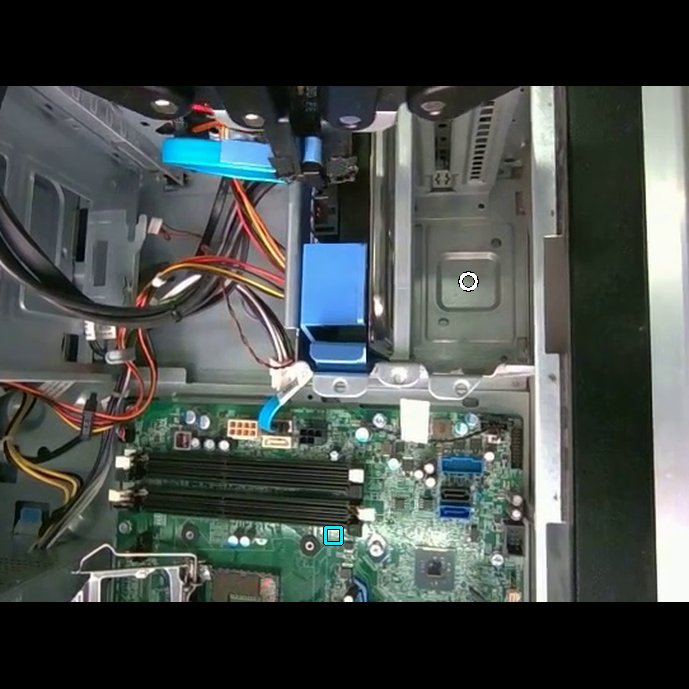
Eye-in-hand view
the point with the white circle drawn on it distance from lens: 30.7 centimeters
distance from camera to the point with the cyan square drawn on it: 29.5 centimeters
